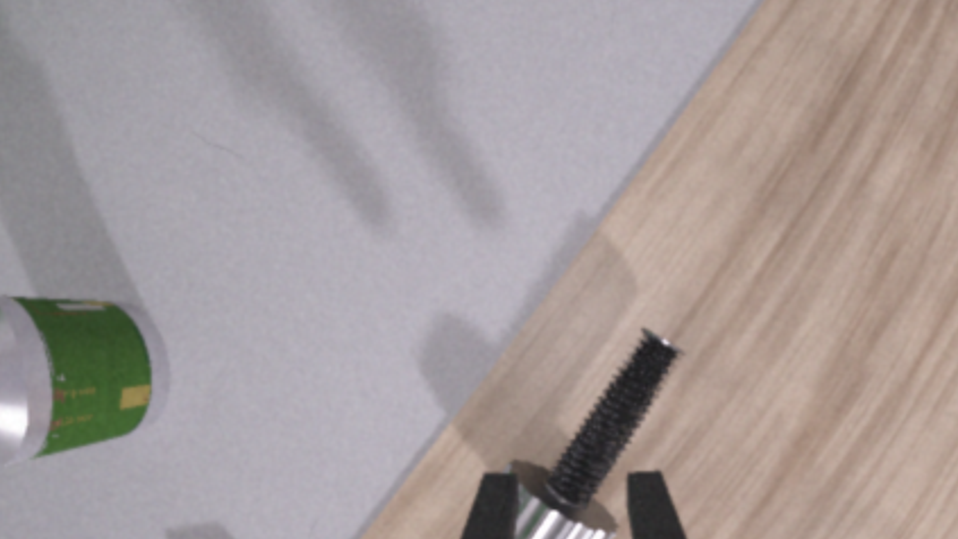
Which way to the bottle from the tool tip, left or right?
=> Left
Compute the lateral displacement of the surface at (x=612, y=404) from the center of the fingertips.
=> Right 14 millimetres
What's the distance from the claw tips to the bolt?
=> Roughly 35 millimetres
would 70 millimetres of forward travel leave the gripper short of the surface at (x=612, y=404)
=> No
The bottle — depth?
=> Roughly 148 millimetres
